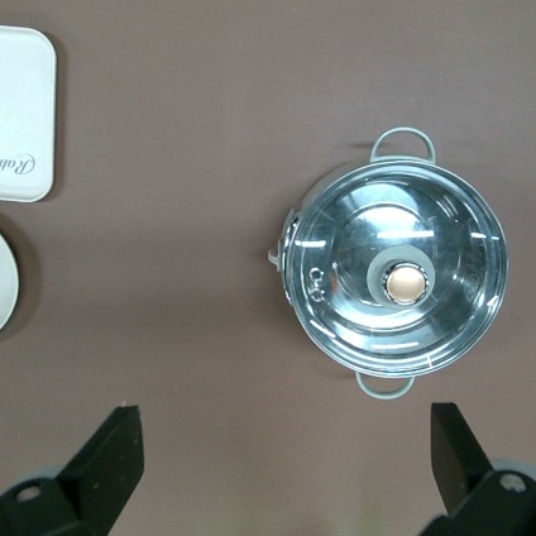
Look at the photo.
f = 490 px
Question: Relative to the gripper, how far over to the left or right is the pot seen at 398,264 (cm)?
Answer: 9.3 centimetres right

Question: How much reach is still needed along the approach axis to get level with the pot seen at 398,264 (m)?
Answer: approximately 0.325 metres

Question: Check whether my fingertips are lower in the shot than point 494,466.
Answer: no

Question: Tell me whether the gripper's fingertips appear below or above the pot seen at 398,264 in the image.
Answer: below

